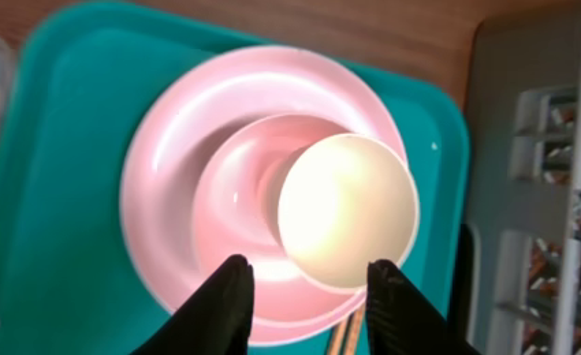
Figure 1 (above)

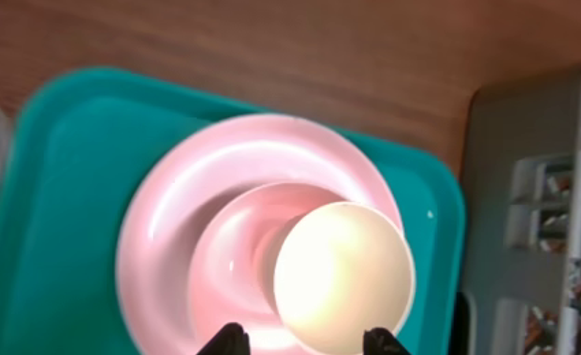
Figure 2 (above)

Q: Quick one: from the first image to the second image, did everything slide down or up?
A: down
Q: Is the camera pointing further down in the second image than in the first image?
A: no
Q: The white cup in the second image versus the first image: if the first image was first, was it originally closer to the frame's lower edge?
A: no
